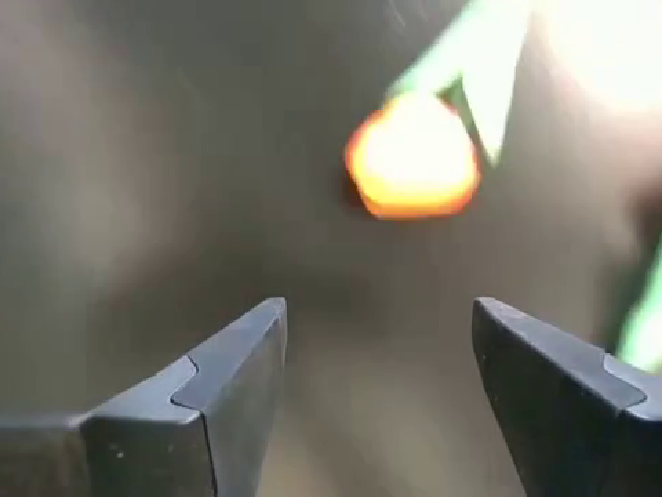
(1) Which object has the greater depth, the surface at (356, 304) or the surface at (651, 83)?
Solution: I'd go with the surface at (651, 83).
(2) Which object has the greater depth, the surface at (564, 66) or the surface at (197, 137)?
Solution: I'd go with the surface at (564, 66).
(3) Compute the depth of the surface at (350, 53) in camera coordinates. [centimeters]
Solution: Somewhere near 18.8 cm.
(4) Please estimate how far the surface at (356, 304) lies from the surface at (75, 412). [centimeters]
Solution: Roughly 11.1 cm in a straight line.
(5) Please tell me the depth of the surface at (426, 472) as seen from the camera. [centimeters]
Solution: That's 18.8 cm.
